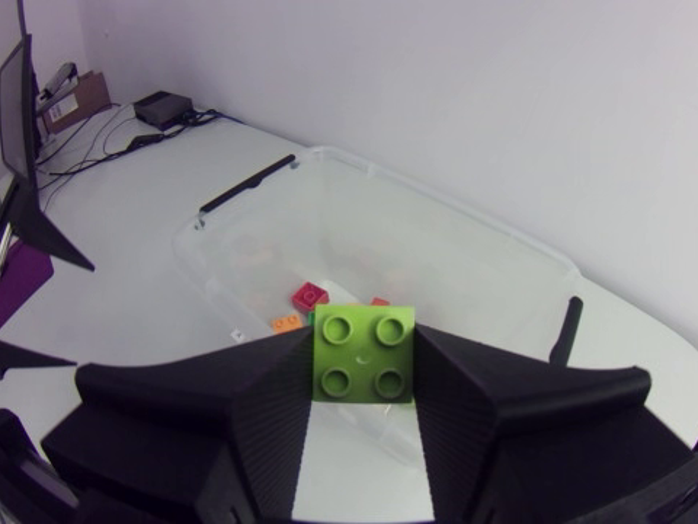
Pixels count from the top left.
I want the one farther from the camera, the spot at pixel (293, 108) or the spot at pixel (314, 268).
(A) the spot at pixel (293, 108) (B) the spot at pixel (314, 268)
A
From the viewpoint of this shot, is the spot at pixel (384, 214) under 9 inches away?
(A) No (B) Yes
A
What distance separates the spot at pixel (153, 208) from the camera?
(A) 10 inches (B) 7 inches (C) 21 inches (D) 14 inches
C
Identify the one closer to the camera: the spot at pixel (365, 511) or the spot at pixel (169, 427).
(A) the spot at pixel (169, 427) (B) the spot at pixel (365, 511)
A
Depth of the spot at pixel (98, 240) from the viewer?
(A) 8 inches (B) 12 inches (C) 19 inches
C
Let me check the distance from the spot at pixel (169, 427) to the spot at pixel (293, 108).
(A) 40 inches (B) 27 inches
B
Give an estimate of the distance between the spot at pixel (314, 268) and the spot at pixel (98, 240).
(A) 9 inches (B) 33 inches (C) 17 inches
C
